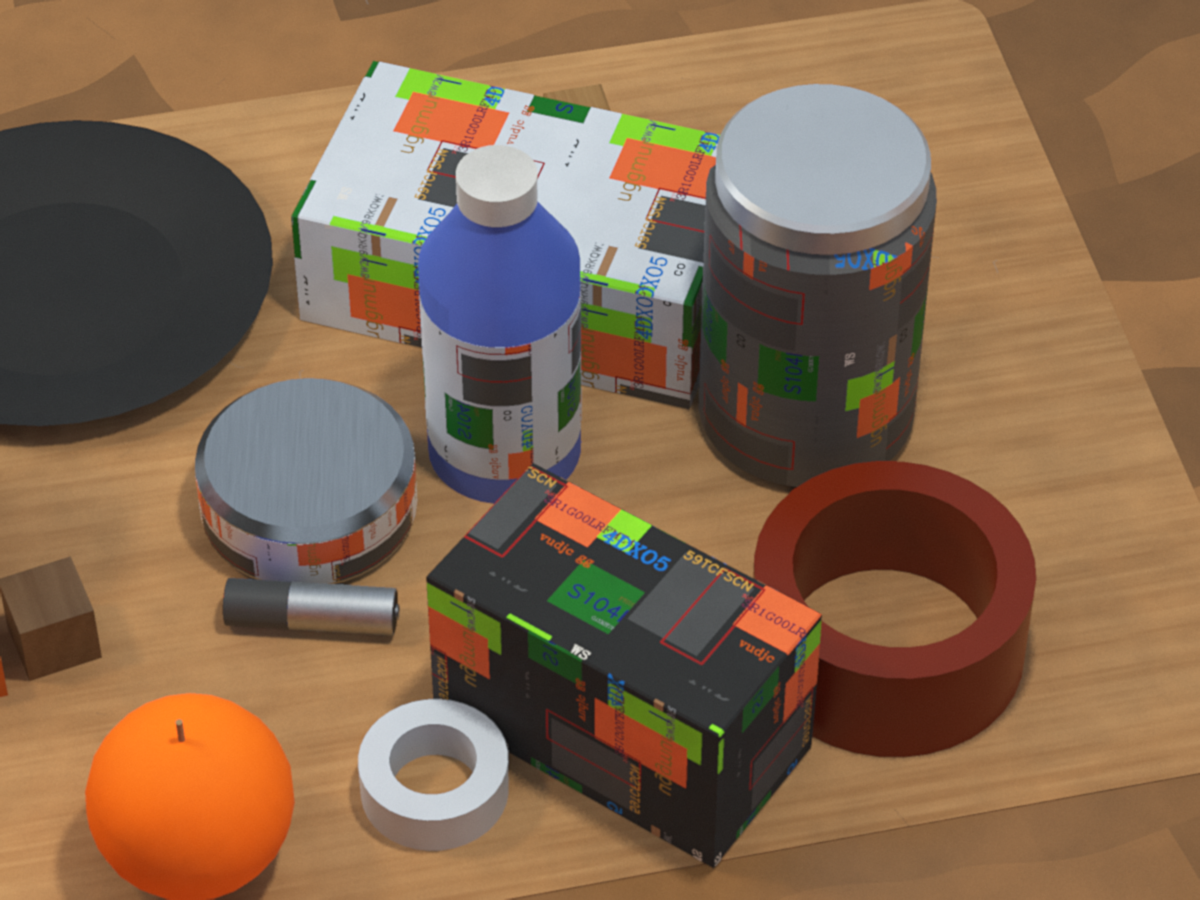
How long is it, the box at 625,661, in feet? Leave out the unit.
0.5

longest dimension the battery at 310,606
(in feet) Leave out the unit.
0.2

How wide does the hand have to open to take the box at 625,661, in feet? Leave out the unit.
0.3

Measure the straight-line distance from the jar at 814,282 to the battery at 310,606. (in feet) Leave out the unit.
0.7

